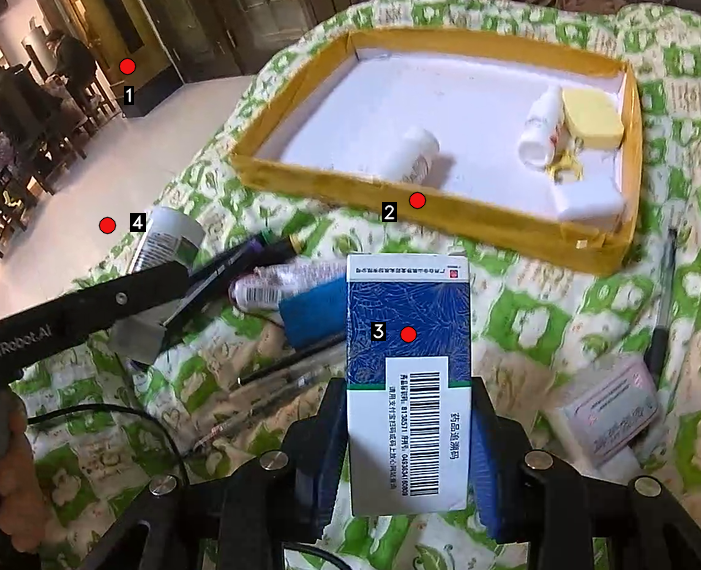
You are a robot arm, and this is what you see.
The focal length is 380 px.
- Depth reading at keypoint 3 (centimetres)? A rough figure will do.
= 10
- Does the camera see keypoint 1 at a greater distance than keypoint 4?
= Yes.
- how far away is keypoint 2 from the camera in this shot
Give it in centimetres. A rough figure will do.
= 23
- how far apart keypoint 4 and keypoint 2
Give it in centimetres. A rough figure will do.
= 180
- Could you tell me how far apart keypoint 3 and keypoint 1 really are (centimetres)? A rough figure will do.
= 294
